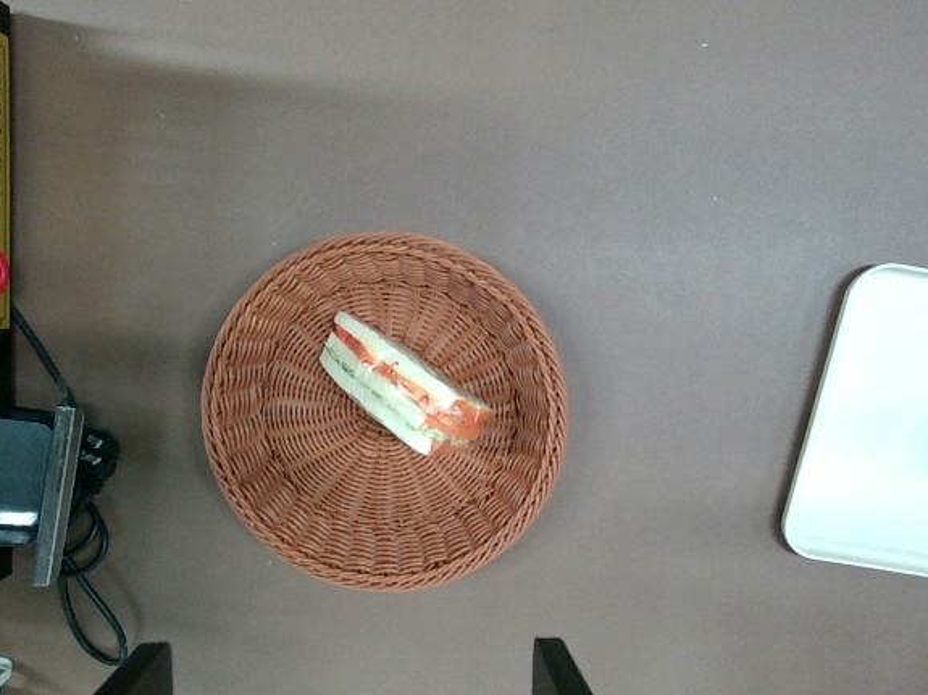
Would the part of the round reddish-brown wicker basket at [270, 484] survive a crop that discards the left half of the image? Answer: no
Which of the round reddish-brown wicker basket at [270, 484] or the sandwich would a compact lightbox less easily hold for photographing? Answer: the round reddish-brown wicker basket
